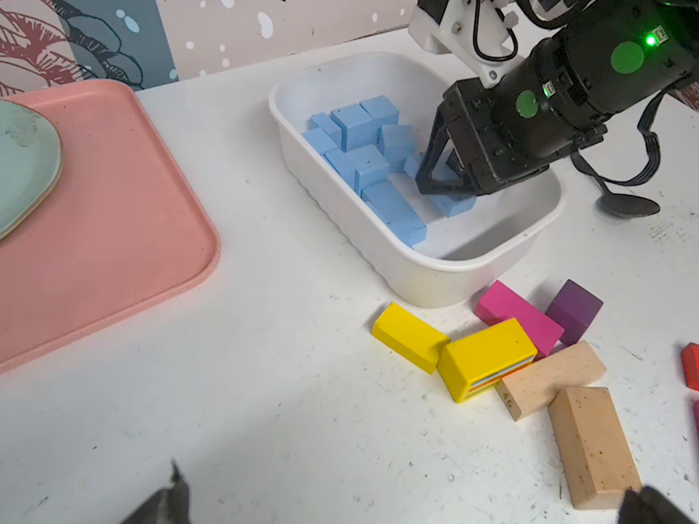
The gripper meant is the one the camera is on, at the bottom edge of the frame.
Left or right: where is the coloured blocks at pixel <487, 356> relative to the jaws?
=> Right
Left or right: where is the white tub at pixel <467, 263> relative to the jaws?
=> Right
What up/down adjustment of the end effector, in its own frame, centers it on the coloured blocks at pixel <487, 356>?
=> 10.6cm down
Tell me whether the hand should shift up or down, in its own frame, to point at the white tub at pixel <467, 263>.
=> Down
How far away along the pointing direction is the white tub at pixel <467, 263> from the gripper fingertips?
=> Around 19.6cm
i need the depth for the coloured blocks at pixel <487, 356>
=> Around 29.7cm
